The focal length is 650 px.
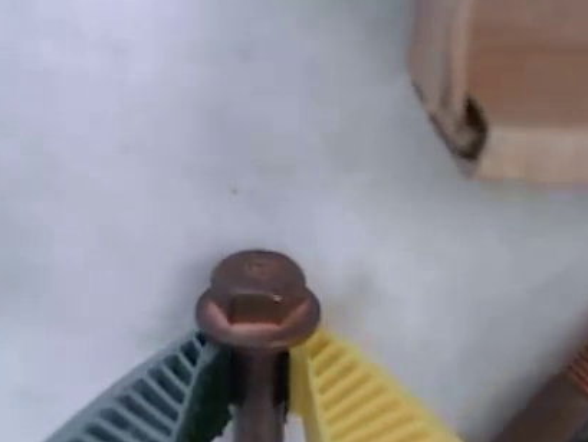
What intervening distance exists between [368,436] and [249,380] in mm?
26

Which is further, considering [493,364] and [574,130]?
[493,364]

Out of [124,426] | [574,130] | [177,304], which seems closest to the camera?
[574,130]

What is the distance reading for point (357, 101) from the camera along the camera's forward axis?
107 mm

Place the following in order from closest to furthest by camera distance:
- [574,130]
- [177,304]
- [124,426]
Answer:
[574,130]
[124,426]
[177,304]

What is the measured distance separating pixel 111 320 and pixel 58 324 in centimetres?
1.0

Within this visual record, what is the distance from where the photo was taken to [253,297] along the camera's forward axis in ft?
0.36

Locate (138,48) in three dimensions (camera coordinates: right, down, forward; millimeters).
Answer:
(-25, -28, 104)

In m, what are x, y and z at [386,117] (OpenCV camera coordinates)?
(0.015, -0.017, 0.108)

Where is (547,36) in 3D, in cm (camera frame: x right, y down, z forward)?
(3.9, -2.8, 10.1)

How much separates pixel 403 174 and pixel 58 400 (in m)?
0.08

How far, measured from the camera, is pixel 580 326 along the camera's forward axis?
0.395 feet

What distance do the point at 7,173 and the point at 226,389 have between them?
5.4cm

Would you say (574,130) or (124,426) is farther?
(124,426)

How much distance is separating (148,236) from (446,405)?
0.07 metres

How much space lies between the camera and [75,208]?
0.11 m

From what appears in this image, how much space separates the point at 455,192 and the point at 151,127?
5.3 cm

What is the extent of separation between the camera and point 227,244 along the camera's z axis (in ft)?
0.38

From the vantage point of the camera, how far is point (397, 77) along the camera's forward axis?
10.6cm

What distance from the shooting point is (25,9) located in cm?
10.2

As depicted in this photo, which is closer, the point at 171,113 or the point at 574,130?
the point at 574,130

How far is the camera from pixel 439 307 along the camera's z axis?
4.70 inches

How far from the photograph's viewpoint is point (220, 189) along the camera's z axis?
11.2cm
